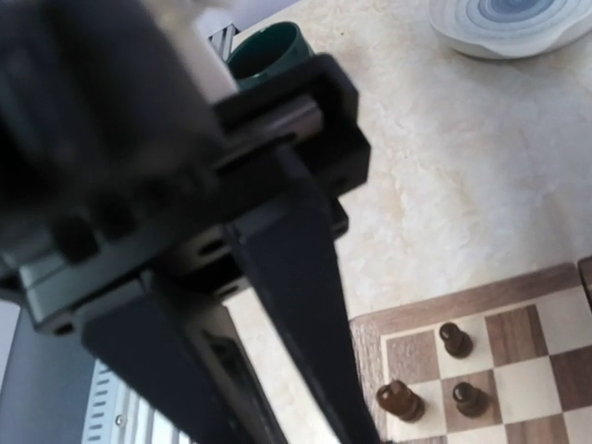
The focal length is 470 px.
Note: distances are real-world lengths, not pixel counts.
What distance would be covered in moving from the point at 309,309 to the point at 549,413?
18.4 cm

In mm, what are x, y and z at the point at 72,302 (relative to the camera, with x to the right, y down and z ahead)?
(-48, 17, 96)

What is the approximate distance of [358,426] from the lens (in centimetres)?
9.7

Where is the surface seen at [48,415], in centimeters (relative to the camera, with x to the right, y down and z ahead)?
(-24.8, 19.8, 43.0)

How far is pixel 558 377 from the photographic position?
0.214 metres

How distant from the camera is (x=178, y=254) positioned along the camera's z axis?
10.1cm

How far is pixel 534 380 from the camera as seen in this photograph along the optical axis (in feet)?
0.721

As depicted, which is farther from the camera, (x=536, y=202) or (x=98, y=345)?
(x=536, y=202)

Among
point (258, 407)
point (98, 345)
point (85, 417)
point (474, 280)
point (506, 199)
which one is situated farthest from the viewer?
point (85, 417)

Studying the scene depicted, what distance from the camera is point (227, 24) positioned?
2.441 ft

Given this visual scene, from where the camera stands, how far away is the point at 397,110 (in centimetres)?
42.6

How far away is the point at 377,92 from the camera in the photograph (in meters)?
0.456

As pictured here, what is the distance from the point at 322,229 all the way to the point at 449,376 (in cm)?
19.0

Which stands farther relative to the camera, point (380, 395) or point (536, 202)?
point (536, 202)

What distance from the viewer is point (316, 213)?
0.095 metres

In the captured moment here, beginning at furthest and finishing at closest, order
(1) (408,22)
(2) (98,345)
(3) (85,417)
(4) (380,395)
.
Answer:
(1) (408,22) > (3) (85,417) > (4) (380,395) > (2) (98,345)

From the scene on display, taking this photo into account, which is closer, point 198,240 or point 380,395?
point 198,240

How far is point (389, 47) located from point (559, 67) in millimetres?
189

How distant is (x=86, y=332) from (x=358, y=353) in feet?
0.701

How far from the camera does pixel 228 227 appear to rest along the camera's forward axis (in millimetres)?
97

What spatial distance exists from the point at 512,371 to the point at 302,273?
18.8 cm

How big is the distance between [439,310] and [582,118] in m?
0.190

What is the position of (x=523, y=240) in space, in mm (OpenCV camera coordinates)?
(153, 12, 293)
